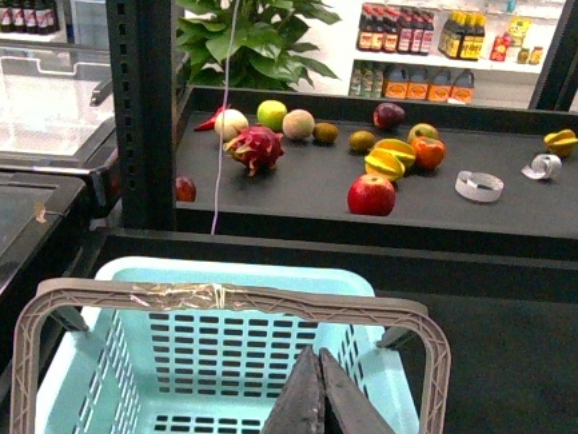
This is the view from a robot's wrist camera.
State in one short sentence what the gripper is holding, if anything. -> The gripper isn't holding anything.
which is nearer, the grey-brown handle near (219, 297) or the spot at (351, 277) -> the grey-brown handle near (219, 297)
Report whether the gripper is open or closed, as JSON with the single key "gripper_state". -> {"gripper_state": "closed"}
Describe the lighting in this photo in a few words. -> Bright, with an overexposed background
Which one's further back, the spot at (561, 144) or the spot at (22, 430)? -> the spot at (561, 144)
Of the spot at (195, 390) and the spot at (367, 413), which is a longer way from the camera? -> the spot at (195, 390)
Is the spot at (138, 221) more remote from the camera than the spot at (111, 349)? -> yep
